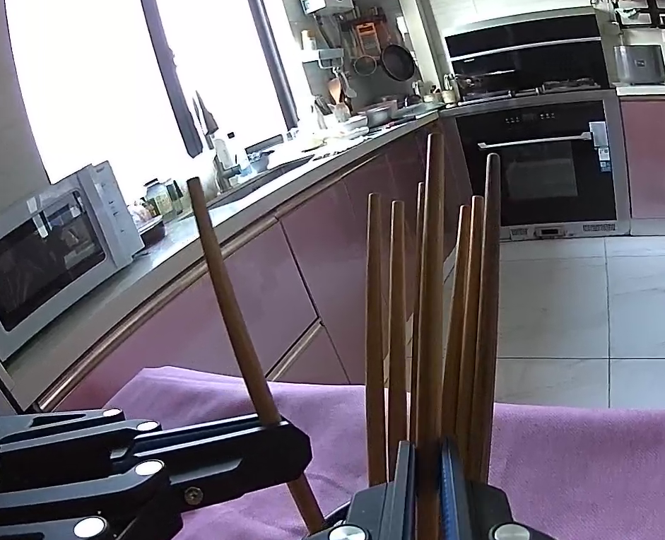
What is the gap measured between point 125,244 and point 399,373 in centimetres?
93.7

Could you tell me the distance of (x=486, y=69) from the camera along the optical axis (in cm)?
221.7

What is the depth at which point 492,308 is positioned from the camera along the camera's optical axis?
12.6cm

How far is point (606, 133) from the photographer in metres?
1.699

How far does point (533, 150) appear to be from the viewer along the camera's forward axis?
194.7 cm

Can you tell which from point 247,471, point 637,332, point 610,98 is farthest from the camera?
point 610,98

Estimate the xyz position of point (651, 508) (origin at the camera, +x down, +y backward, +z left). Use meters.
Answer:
(0.125, -0.160, -0.169)

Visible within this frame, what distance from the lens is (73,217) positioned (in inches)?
31.25

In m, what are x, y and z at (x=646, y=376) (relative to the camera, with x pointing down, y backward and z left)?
(0.302, -1.058, -0.968)

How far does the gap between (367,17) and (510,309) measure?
1.998 meters

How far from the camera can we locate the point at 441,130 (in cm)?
213.5

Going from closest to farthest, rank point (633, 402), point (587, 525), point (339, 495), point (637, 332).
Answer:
point (587, 525) < point (339, 495) < point (633, 402) < point (637, 332)

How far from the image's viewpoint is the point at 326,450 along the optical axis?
0.305 m

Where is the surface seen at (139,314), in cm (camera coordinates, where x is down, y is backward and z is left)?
(6.7, -74.7, 36.1)

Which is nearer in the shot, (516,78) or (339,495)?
(339,495)

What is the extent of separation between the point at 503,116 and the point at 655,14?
3.902 feet

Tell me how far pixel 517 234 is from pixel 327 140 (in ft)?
3.708

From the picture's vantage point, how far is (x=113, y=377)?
67.7cm

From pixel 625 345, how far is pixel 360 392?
1311 millimetres

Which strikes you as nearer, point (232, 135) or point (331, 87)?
point (232, 135)

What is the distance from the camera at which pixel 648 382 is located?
1033 millimetres

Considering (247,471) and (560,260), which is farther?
(560,260)

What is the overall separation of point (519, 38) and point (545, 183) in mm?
901
